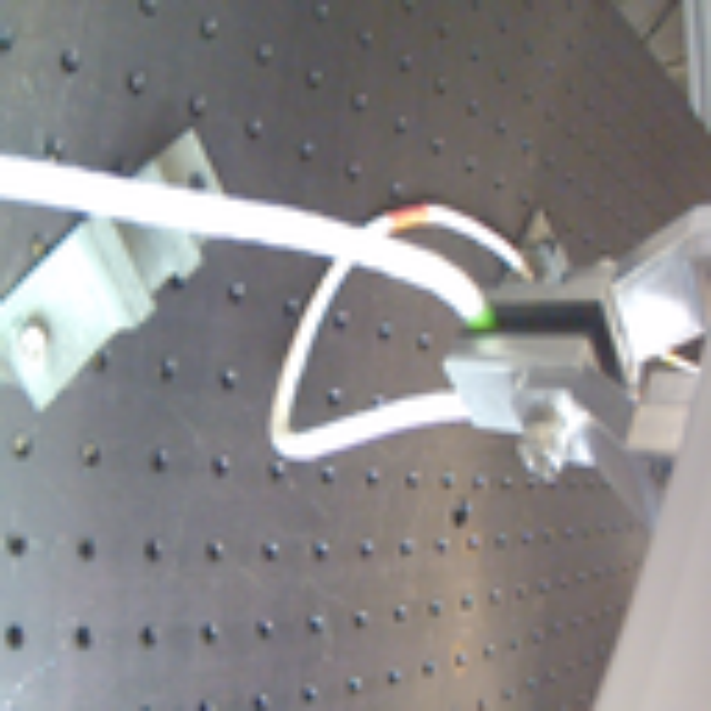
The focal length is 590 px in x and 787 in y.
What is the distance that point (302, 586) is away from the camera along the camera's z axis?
24.1 cm

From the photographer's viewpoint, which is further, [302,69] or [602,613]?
[602,613]

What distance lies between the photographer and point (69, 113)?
18.0 centimetres

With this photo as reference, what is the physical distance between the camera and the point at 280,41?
0.229 metres

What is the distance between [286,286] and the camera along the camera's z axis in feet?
0.766

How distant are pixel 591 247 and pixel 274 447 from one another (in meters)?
0.257

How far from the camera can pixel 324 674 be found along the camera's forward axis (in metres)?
0.249

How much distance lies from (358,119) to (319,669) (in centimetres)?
18.3

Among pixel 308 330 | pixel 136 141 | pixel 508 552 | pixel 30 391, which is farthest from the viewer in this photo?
pixel 508 552

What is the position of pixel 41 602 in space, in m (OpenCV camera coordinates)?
(-0.105, 0.062, 0.176)

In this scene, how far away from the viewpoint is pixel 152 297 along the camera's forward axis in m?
0.200

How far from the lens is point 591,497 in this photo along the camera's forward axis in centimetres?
38.2

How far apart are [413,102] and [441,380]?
10.3 centimetres

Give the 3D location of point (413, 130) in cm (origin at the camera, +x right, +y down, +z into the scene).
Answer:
(3.0, -8.3, 27.5)

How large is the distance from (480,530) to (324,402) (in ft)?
0.383

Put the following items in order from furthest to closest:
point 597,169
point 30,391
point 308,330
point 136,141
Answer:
point 597,169, point 308,330, point 136,141, point 30,391

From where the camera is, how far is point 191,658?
0.211 m

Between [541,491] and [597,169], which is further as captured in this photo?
[597,169]

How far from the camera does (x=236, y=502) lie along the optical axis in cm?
22.2

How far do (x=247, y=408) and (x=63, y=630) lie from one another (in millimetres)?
92

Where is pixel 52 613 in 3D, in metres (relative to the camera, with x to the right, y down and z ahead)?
(-0.102, 0.065, 0.179)

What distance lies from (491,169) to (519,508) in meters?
0.145

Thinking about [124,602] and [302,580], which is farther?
[302,580]
